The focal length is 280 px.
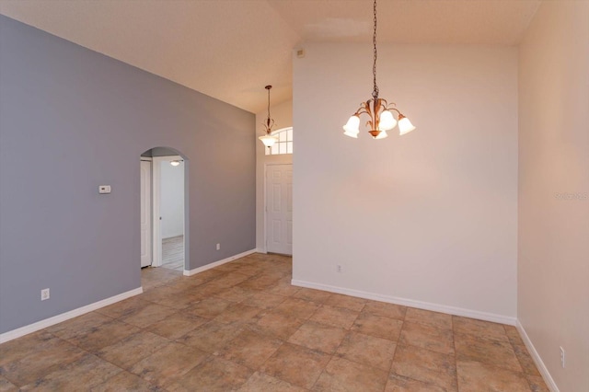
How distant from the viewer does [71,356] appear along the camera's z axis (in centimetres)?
269

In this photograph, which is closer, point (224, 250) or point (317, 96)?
point (317, 96)

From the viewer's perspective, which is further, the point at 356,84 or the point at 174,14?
the point at 356,84

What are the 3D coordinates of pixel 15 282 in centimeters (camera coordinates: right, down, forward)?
(-299, 92, 301)

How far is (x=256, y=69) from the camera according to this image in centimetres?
487

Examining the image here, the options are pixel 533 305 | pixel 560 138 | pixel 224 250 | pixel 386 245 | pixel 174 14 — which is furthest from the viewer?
pixel 224 250

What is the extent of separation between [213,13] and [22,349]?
13.7 ft

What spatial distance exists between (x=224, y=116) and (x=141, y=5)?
9.17 feet

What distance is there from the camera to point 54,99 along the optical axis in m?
3.29

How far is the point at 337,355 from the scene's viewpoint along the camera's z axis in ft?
8.96

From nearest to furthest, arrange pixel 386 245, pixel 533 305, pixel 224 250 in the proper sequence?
pixel 533 305 → pixel 386 245 → pixel 224 250

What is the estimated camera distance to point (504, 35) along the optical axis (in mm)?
3129

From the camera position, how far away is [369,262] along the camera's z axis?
13.5ft

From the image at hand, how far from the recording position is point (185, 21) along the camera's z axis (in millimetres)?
3447

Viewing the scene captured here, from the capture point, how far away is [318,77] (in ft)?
14.4

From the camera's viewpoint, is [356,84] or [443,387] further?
[356,84]

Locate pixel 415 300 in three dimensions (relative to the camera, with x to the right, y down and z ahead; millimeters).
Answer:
(1649, 1423, 3828)

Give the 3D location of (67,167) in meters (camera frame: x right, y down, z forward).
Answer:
(-2.76, -0.34, 3.42)

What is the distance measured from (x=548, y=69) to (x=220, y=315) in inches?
167

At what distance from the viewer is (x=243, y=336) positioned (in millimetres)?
3068

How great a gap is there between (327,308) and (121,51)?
4.39 meters

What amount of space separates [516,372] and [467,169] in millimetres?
2158

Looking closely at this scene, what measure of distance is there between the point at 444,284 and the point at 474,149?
1764mm
